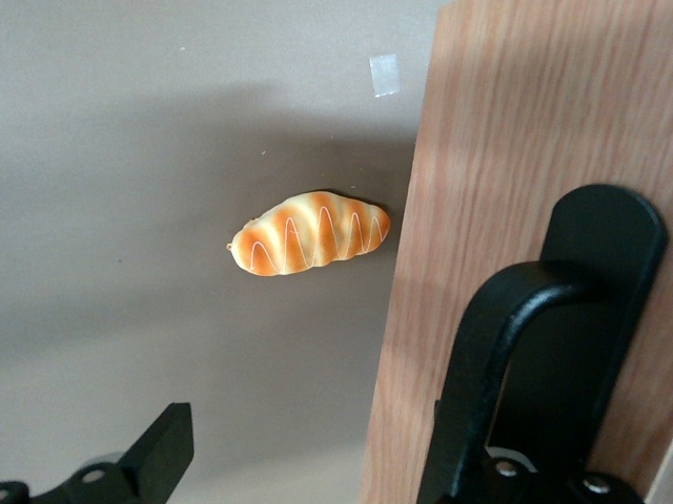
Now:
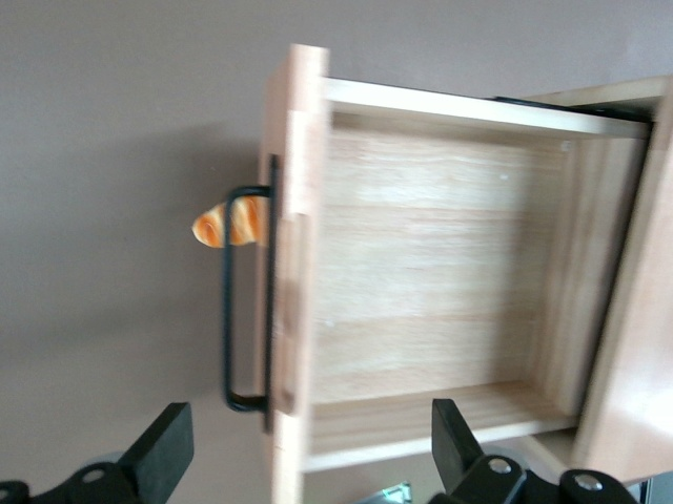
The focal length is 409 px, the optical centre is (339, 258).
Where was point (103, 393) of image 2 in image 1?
hidden
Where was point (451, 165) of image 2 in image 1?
out of view
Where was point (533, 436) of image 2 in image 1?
out of view
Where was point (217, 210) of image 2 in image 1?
[271, 221]
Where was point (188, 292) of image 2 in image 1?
[216, 337]
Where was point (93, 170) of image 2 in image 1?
[69, 149]
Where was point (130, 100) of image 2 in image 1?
[137, 30]
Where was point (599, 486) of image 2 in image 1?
on the gripper
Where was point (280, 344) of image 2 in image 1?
out of view
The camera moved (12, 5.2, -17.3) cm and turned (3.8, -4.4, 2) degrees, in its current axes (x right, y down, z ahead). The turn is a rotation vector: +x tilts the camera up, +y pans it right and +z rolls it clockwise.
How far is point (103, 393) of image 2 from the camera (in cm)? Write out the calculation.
In image 1: hidden, so can't triangulate
Depth by eye ≈ 53.2 cm
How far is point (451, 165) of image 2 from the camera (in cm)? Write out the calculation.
In image 1: out of view, so can't triangulate
Depth by eye ≈ 35.8 cm
